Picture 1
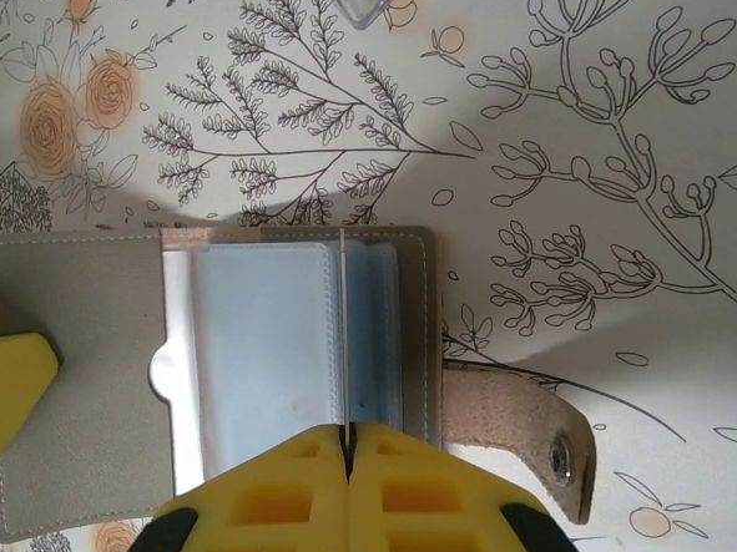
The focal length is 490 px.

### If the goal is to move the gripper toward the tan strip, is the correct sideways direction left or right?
right

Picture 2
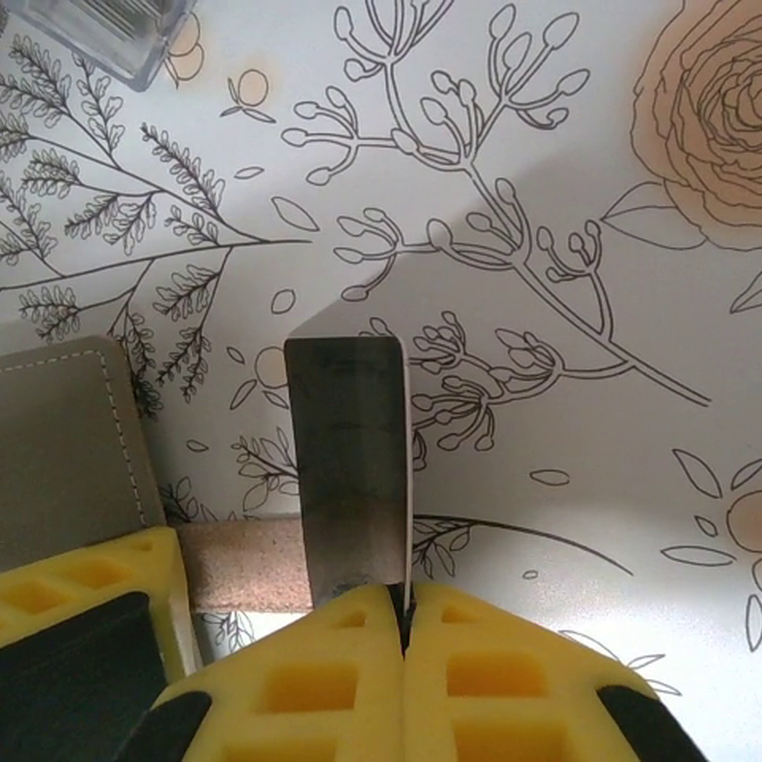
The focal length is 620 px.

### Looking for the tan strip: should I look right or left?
left

